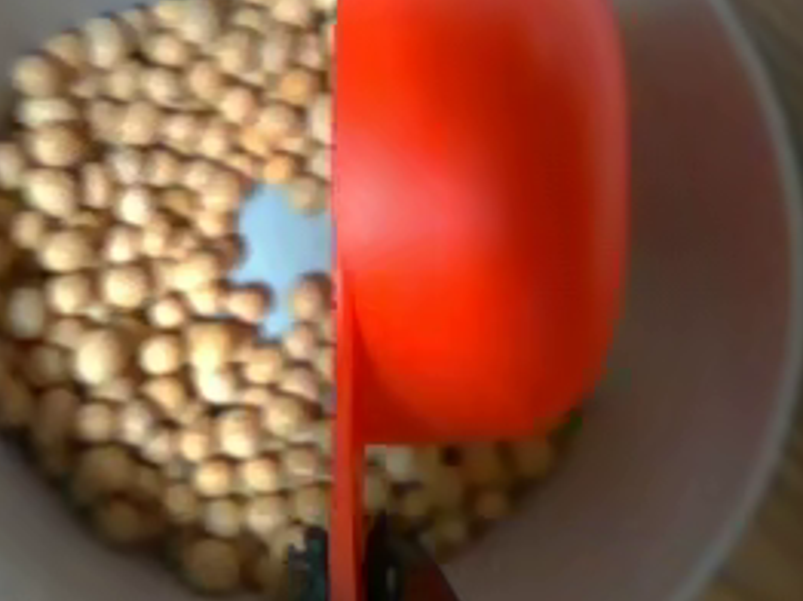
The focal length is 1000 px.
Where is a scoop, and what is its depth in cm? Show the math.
Pixel: (476, 65)
Endpoints: (334, 267), (622, 269)
Apparent span = √((622 − 334)² + (269 − 267)²) = 288 px
Real span ≈ 2.8 cm
Distance from the camera = focal length × real span / apparent span = 1000 × 2.8 / 288 = 9.7 cm
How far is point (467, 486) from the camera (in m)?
0.154
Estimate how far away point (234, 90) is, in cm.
15.2
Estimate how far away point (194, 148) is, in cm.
15.2
